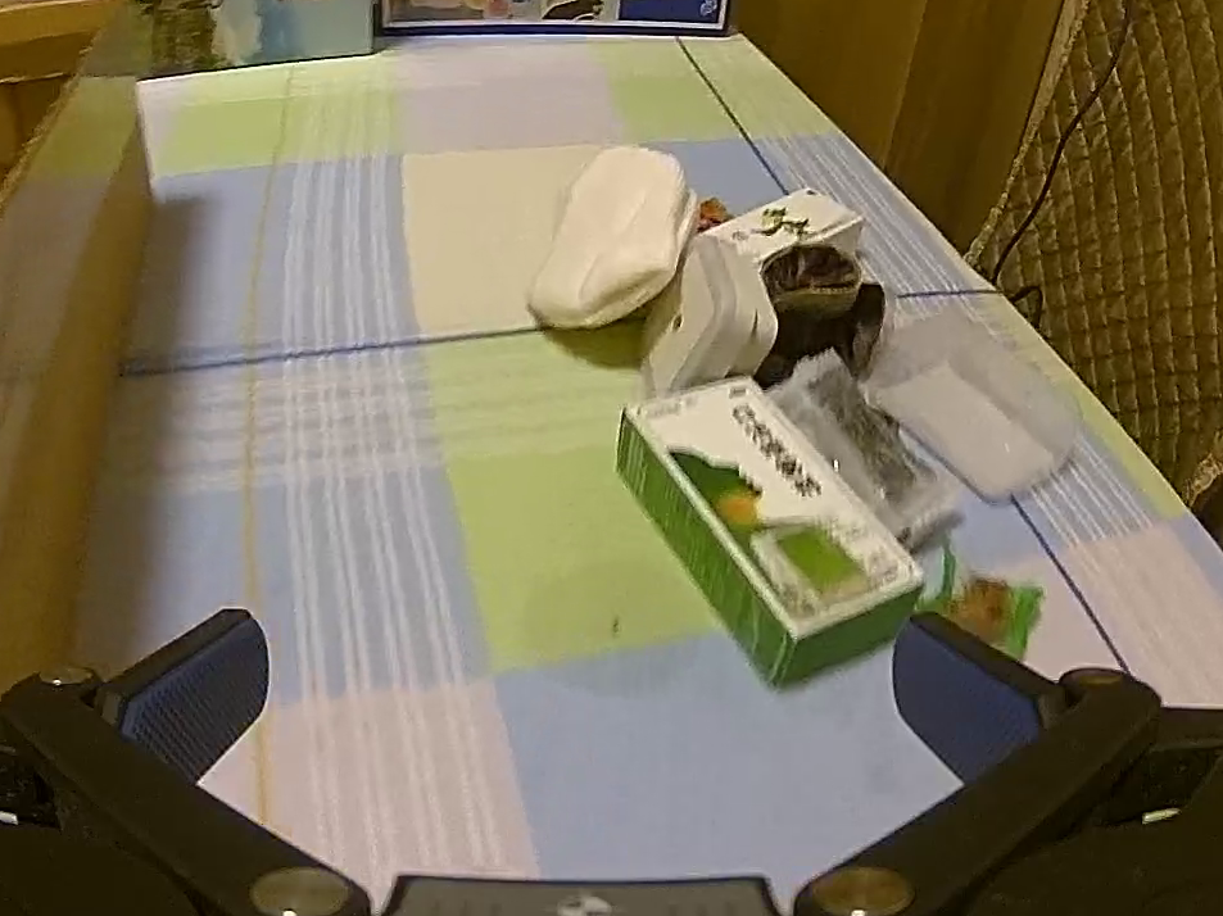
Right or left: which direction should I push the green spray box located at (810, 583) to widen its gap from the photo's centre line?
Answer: Right
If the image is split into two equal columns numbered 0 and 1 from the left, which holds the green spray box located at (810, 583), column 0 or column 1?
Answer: Column 1
